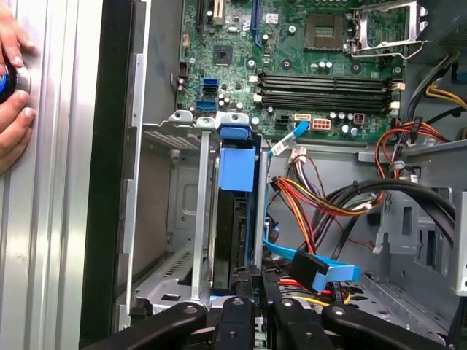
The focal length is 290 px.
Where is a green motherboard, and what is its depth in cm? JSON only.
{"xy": [279, 52], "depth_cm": 32.0}
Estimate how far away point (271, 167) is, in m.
0.329
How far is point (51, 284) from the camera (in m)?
0.348
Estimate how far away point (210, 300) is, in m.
0.176
